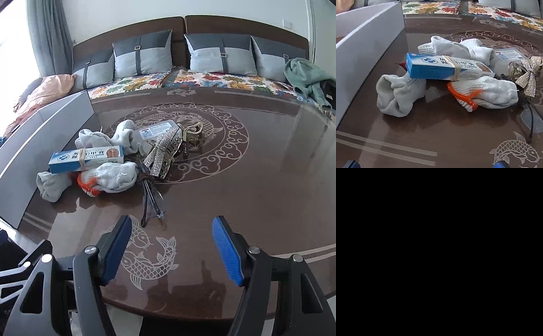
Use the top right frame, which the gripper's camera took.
(1) Which is the closer of the two, pixel [533, 33] or the toothpaste box near [444, 66]?
(A) the toothpaste box near [444, 66]
(B) pixel [533, 33]
Solution: (A)
(2) Tell me the distance between pixel [499, 13] and the white cardboard box near [346, 77].
(A) 110 centimetres
(B) 286 centimetres
(C) 177 centimetres
(D) 68 centimetres
Solution: (A)
(3) Camera distance of the white cardboard box near [346, 77]?
(A) 24 centimetres
(B) 53 centimetres
Solution: (A)
(4) I want to know how far the toothpaste box near [444, 66] is from pixel [381, 23].
(A) 7 centimetres
(B) 24 centimetres
(C) 13 centimetres
Solution: (B)
(5) Estimate depth: pixel [499, 13].
(A) 51 centimetres
(B) 102 centimetres
Solution: (B)
